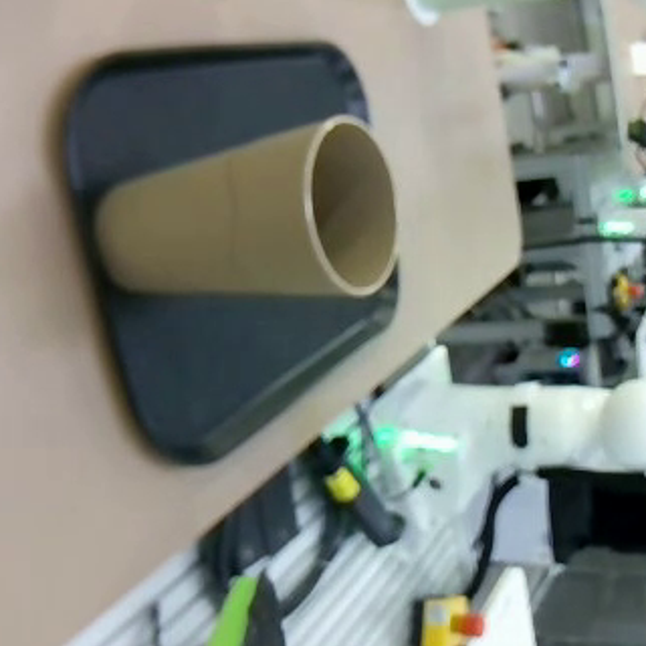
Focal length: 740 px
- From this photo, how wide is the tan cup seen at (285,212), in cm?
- ~7.2 centimeters.
